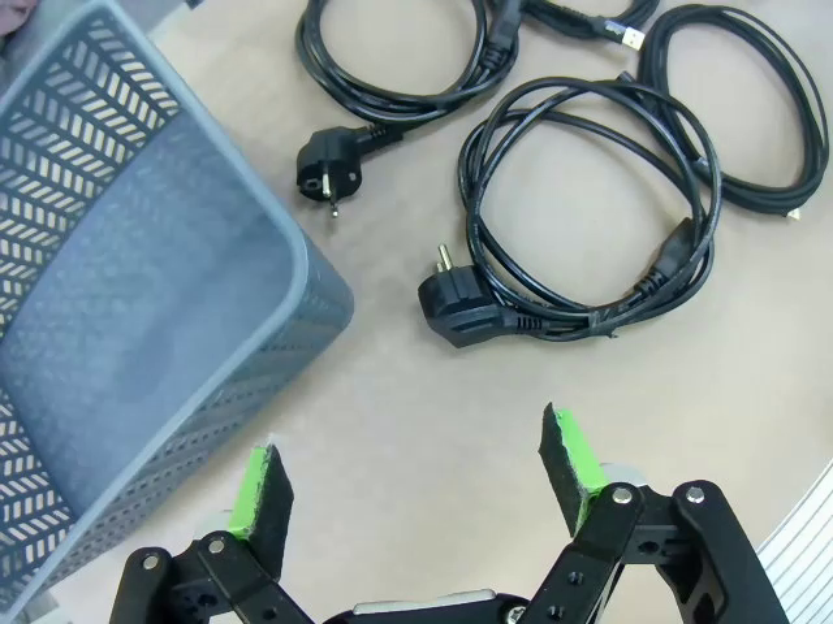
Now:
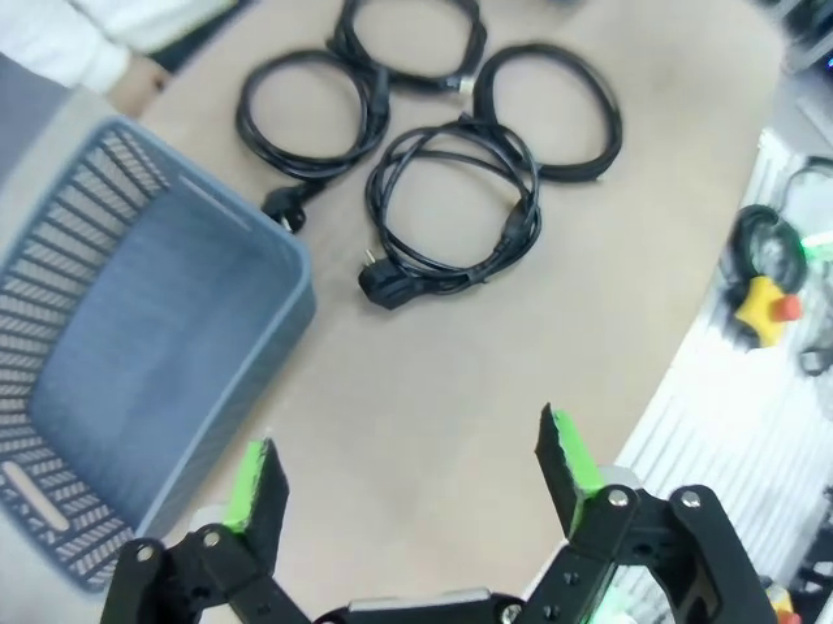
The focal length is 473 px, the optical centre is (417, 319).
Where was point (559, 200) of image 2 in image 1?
[734, 232]
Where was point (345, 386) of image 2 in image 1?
[368, 439]
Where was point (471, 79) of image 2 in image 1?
[641, 30]
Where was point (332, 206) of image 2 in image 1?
[407, 167]
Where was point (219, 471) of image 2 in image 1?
[182, 497]
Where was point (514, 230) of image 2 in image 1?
[672, 265]
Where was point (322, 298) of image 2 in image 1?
[360, 303]
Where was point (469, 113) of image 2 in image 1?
[632, 75]
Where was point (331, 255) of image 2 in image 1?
[390, 241]
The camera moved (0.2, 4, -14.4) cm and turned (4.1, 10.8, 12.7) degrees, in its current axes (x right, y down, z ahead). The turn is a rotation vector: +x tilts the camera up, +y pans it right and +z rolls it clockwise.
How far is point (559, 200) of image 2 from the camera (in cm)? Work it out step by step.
Match in image 1: (734, 232)
Lens distortion: too large to triangulate
Estimated depth ≈ 43.6 cm
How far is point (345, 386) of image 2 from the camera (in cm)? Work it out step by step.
Match in image 1: (368, 439)
Lens distortion: small
Without the rotation = (368, 439) rotated by (-4.1, -10.8, -12.7) degrees = (307, 499)
Parallax in y = 499 - 386 = 113 px
Pixels from centre = 499 - 319 = 180 px
Depth = (focal length · move down - pixels from centre · move ahead) / parallax = (473 · 4 - 180 · (-14.4)) / 113 = (1892 - (-2592)) / 113 = 4484 / 113 = 39.7 cm
